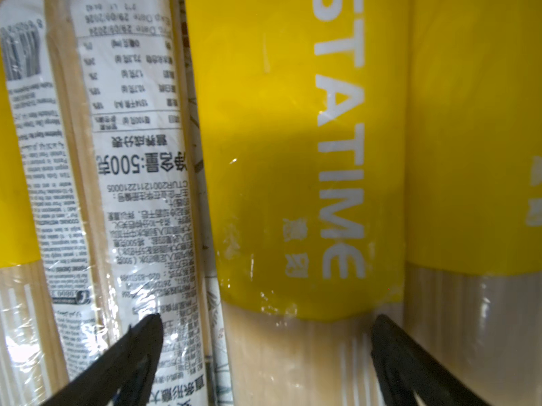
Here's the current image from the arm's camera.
[request] How far is the surface at (472,185) from where the picture was taken? Say it as you would aloud.
[reply] eight centimetres
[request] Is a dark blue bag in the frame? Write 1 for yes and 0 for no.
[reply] 0
[request] yellow bag visible? Write 1 for yes and 0 for no.
[reply] 1
